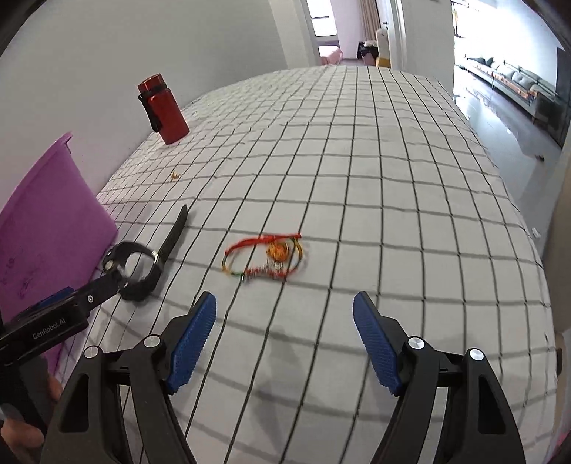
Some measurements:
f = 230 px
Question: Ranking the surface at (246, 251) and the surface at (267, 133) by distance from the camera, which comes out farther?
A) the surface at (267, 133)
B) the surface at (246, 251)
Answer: A

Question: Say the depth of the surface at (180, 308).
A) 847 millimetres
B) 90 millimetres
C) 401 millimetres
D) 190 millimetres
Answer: D

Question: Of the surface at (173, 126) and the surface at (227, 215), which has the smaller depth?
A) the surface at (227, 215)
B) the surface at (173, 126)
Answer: A

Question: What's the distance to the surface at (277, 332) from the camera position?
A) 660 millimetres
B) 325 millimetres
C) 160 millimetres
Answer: C

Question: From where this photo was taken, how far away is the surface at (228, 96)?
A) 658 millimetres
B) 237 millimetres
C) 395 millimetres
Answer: A

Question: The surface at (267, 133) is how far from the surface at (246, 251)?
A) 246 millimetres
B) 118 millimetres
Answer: A

